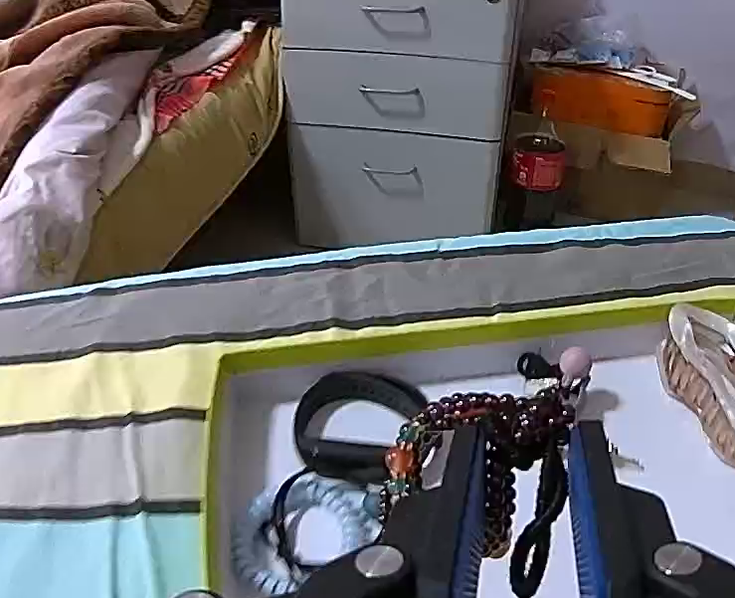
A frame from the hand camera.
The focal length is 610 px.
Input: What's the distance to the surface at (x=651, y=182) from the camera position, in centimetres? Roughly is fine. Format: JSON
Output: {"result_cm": 114}
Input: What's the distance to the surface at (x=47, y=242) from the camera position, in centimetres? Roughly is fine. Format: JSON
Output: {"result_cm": 56}
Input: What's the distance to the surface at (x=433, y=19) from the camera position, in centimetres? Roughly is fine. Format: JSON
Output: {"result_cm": 87}
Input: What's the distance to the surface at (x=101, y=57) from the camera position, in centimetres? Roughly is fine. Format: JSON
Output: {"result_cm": 74}
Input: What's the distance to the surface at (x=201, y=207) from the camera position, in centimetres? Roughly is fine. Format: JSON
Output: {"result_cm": 88}
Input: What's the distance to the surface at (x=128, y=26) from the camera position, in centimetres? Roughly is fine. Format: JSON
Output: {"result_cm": 84}
